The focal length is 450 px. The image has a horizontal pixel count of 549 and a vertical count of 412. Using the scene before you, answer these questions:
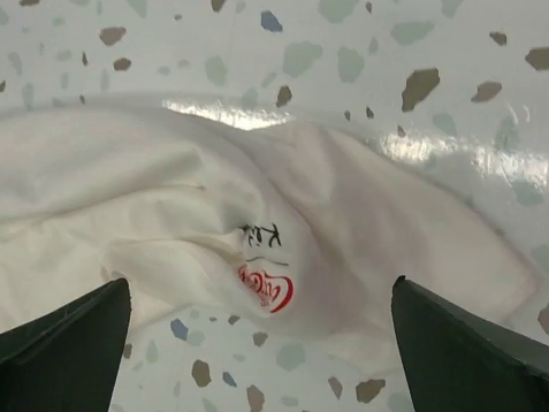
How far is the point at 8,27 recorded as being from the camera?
33.1 cm

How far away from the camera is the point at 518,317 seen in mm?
229

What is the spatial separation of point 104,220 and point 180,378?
0.118 metres

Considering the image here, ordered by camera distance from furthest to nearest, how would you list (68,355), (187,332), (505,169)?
(187,332) > (505,169) > (68,355)

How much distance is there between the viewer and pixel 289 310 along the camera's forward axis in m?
0.209

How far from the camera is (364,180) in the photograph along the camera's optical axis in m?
0.251

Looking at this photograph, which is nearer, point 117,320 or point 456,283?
point 117,320

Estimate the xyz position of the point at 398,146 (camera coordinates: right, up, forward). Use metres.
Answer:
(0.066, 0.031, 0.244)

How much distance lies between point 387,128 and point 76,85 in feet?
0.697

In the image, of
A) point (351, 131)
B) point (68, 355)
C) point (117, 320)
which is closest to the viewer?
point (68, 355)

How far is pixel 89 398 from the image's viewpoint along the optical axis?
110 millimetres

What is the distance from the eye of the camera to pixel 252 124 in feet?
0.892

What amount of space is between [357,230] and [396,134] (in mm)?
56

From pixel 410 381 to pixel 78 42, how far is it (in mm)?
299

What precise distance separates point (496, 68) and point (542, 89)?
0.076 feet

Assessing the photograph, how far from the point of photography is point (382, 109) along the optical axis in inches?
9.68

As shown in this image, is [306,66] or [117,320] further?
[306,66]

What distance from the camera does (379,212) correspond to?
9.82 inches

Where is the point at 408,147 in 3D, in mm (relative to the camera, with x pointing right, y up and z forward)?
(70, 30, 243)

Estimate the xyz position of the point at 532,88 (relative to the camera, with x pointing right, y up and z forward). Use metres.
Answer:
(0.123, 0.056, 0.222)

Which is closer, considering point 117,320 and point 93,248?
point 117,320

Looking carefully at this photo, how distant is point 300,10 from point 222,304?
17.7cm

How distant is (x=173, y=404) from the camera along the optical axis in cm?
30.4
